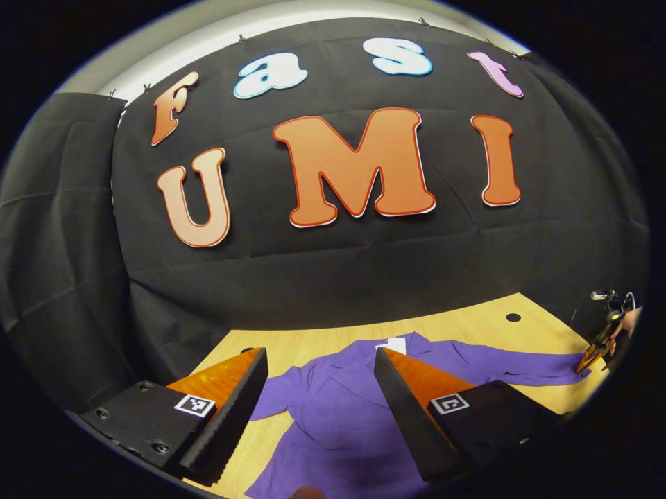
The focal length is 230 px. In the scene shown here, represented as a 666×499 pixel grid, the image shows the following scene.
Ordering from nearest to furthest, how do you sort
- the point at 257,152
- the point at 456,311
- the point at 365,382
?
the point at 365,382 → the point at 257,152 → the point at 456,311

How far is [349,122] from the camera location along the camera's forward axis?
18.77 inches

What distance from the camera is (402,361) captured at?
4.70 inches

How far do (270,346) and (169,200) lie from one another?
2.242 feet

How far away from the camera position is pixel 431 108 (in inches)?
16.94

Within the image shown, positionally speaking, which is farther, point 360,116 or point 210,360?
point 210,360

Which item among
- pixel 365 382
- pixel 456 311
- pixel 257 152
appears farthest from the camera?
pixel 456 311

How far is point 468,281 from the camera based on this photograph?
0.624m

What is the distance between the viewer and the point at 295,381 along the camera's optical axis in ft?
1.599

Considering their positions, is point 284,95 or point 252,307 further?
point 252,307

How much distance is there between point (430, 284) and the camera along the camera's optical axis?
63.9 centimetres

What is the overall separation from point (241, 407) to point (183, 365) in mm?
1106

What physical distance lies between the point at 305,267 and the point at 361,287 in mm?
183

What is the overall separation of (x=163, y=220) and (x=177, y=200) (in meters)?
0.120

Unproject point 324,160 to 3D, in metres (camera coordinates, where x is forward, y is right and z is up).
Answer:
(0.516, -0.019, 0.254)

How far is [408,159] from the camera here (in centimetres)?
49.2

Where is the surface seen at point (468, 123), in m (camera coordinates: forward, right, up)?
(0.430, 0.383, 0.395)

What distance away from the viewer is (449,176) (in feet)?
1.611

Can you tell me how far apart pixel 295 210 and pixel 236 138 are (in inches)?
12.07

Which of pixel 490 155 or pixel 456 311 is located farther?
pixel 456 311

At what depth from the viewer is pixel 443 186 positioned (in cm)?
50.2

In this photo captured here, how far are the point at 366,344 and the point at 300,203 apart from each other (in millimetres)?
504

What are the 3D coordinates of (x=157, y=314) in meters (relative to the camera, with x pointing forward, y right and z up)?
(0.719, -0.781, -0.331)
